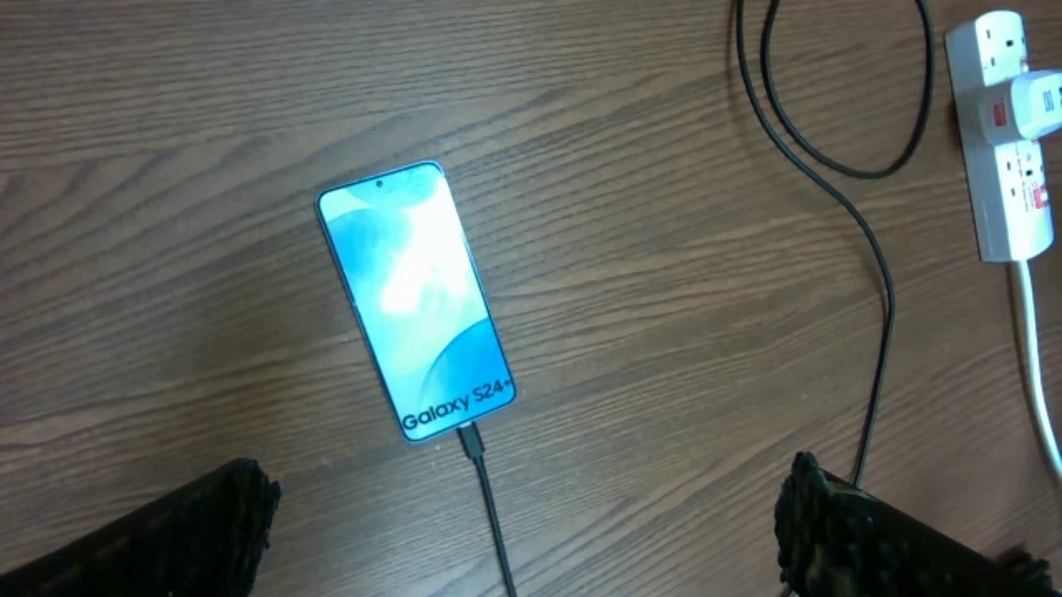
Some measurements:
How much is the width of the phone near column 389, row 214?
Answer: about 7.4cm
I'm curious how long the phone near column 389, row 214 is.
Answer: about 15.6cm
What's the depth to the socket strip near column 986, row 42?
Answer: about 43.0cm
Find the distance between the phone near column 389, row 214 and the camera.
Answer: about 31.3cm
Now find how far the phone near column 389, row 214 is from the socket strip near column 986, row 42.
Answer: about 49.0cm
